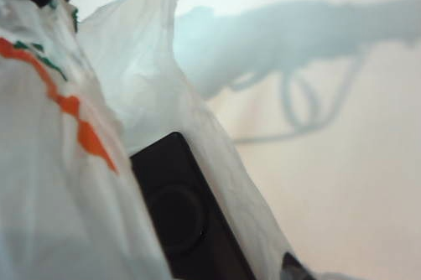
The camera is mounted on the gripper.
Is the power bank near column 190, row 224 less than 0.36 meters from where the fingers end? Yes
